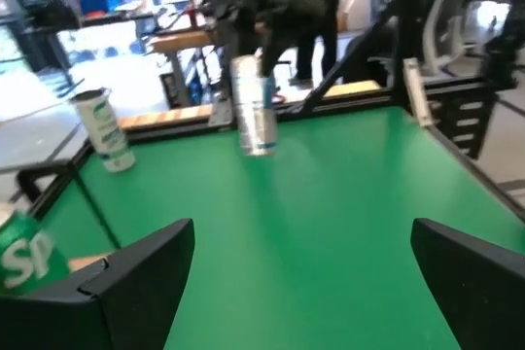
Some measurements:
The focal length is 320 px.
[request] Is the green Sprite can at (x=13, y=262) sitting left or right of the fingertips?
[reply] Left for the green Sprite can at (x=13, y=262).
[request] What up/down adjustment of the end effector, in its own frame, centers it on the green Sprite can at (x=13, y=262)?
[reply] The gripper should go 9.7 cm down.
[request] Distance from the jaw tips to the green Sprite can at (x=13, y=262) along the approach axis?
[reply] About 12.1 cm, forward only.
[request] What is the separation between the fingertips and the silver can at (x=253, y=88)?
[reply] I'd put it at 35.6 cm.
